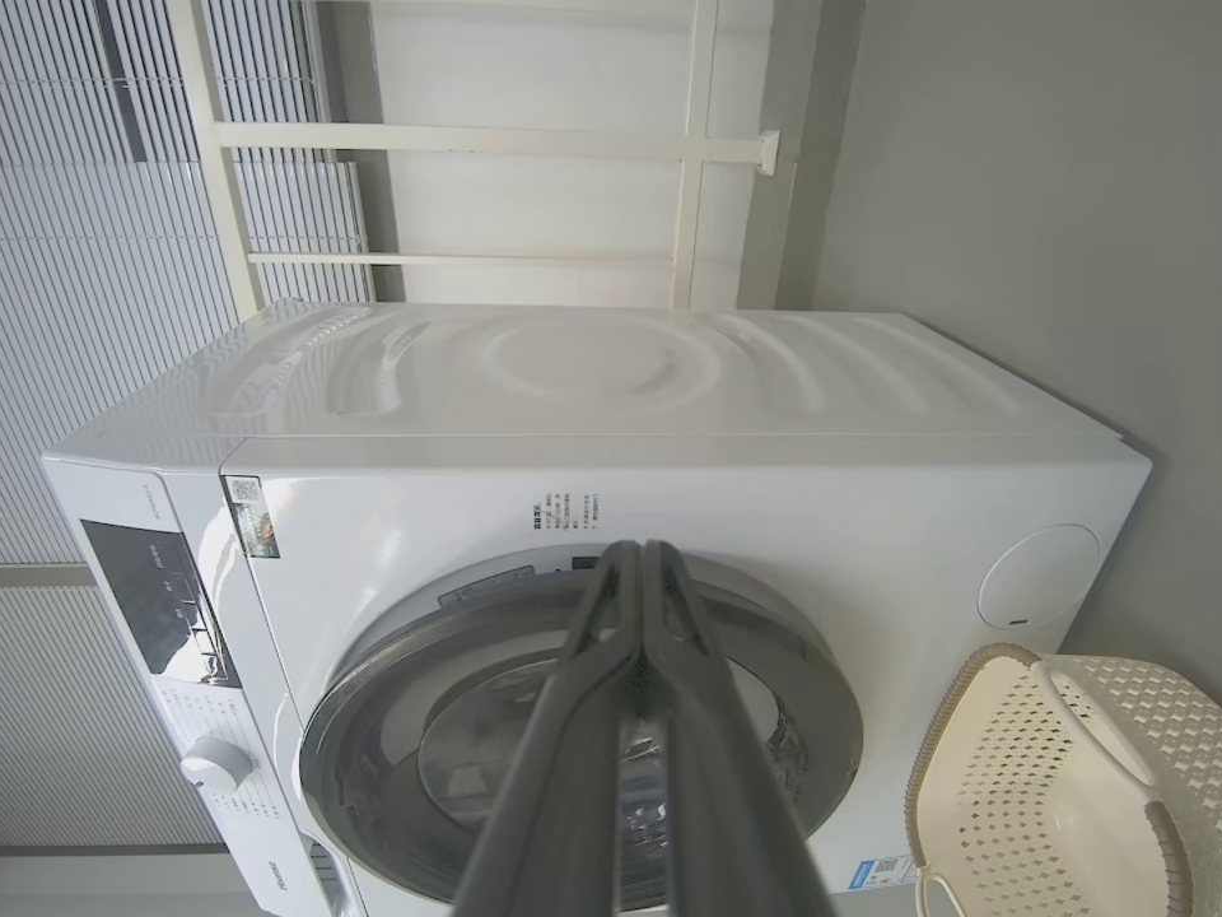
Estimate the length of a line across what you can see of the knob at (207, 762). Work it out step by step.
Physical size ≈ 5.0 cm
Endpoints: (187, 752), (243, 780)
Size in pixels = sqrt((243 - 187)^2 + (780 - 752)^2) = 63 px
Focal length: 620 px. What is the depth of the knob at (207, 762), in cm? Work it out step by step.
Distance = focal length * physical size / size in pixels = 620 * 5.0 / 63 = 49.2 cm
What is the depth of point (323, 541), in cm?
41.5
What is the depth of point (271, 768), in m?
0.526
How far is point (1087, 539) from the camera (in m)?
0.471
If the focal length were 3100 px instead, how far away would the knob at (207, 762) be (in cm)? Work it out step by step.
Distance = focal length * physical size / size in pixels = 3100 * 5.0 / 63 = 246.0 cm
